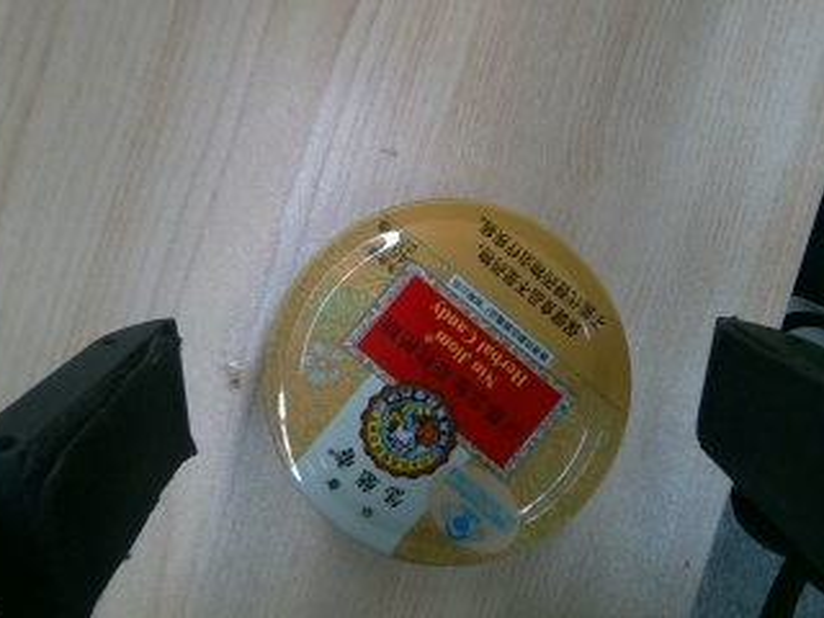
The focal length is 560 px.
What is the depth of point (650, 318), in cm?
12.8
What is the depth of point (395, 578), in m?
0.13
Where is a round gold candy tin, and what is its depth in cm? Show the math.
Location: (449, 356)
Edges: (319, 254), (576, 511)
Span in pixels = √((576 - 319)² + (511 - 254)²) = 363 px
Actual span ≈ 6.8 cm
Depth = focal length × actual span / span in pixels = 560 × 6.8 / 363 = 10.5 cm
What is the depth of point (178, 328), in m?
0.13
